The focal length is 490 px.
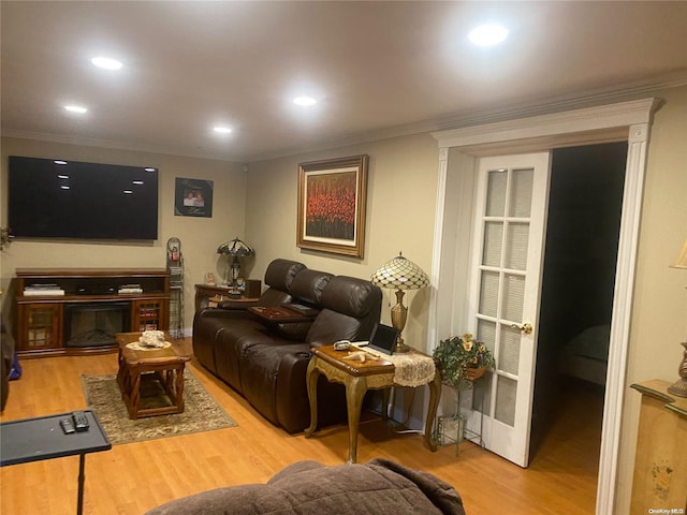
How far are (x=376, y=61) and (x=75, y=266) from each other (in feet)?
15.1

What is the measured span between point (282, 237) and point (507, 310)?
2.90 metres

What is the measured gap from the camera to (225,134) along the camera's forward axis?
4602 mm

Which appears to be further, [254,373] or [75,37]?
[254,373]

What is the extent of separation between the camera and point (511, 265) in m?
3.35

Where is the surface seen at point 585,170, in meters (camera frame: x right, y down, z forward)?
(1.97, -0.71, 4.00)

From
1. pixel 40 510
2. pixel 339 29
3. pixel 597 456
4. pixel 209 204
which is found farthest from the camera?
pixel 209 204

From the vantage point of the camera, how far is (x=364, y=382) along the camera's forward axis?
2.99 metres

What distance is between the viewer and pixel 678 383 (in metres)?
2.16

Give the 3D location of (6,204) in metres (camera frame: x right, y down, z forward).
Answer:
(-3.47, -0.55, 5.07)

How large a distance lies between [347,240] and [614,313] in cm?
237

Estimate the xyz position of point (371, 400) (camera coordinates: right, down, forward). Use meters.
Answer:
(0.23, 1.17, 4.02)

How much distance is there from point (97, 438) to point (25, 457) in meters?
0.23

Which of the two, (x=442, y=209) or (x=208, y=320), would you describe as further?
(x=208, y=320)

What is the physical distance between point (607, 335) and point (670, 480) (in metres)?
2.75

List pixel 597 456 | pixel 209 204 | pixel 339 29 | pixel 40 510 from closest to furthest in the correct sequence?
pixel 339 29 → pixel 40 510 → pixel 597 456 → pixel 209 204

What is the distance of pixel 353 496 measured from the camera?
114cm

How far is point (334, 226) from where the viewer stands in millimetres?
4590

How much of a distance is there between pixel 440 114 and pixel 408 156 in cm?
56

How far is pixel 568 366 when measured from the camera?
15.2ft

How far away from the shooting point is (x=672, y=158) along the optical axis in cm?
234

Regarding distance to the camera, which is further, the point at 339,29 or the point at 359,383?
the point at 359,383

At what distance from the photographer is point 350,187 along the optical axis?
173 inches
